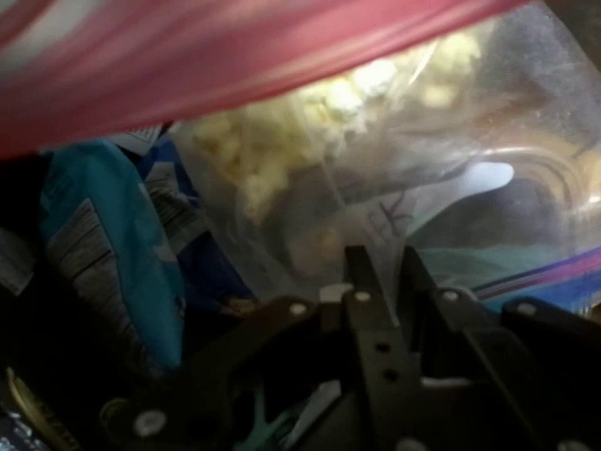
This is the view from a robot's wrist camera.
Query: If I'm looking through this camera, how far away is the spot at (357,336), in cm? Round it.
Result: 10 cm.
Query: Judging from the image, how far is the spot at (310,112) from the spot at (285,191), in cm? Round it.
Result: 3 cm.
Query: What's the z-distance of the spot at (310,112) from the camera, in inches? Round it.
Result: 7 in.
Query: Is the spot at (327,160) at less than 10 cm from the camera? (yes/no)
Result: No.
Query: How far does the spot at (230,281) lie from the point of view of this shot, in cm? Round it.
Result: 22 cm.
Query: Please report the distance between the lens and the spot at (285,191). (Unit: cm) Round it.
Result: 19 cm.
